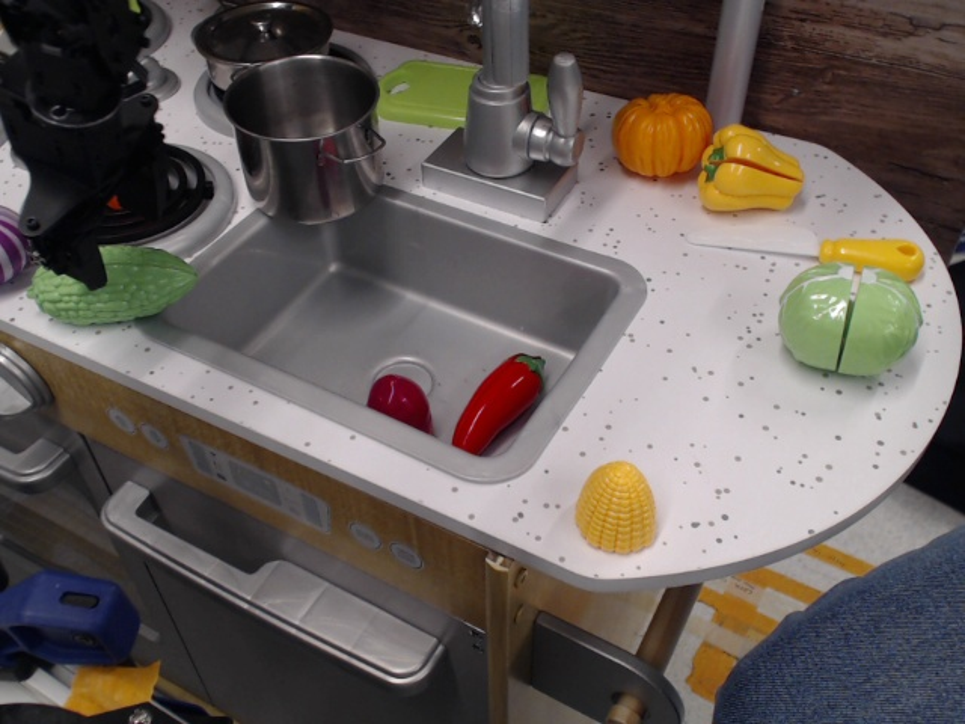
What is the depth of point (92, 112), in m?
0.40
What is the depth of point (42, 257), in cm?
43.5
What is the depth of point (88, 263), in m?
0.45
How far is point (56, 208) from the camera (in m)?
0.43
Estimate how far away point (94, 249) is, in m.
0.45
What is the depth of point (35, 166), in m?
0.43
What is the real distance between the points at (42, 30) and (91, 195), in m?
0.08
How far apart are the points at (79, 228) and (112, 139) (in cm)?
4.6
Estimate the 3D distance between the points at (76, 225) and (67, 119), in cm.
6.4
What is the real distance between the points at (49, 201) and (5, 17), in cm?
8.8
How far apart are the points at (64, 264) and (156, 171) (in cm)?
6.8
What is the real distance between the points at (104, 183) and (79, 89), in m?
0.06
